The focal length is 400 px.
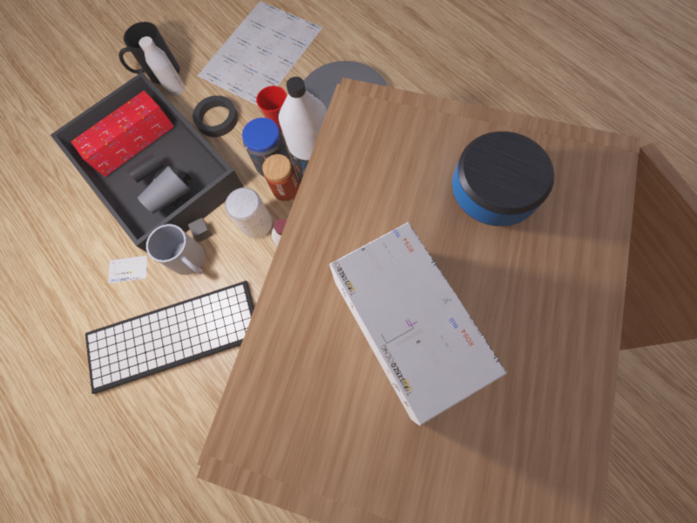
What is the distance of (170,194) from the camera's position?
868mm

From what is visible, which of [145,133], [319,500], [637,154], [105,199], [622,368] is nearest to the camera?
[319,500]

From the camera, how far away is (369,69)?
100.9cm

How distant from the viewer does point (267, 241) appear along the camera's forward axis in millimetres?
900

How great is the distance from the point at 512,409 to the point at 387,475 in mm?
115

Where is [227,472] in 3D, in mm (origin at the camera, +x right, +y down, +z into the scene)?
(-98, 171, 321)

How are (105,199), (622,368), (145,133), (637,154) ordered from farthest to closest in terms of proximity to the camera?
(145,133) > (105,199) > (622,368) > (637,154)

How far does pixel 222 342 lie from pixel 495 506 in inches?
24.98

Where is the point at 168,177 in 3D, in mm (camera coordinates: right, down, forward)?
(-389, -182, 857)

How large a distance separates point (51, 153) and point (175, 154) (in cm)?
32.4

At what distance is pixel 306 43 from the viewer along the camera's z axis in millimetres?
1069

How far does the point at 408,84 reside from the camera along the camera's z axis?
101.2cm

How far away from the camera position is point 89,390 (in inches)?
32.21

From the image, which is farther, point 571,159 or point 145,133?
point 145,133

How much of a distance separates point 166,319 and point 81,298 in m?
0.217

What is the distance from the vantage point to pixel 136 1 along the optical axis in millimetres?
1149

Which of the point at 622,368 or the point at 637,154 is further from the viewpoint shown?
the point at 622,368

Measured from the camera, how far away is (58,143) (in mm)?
920

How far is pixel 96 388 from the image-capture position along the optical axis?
0.805 m

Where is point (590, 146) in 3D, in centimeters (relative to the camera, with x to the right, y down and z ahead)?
(24.1, -11.5, 39.5)

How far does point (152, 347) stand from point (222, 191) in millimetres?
367

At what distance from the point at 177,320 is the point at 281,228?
312mm

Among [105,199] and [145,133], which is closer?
[105,199]
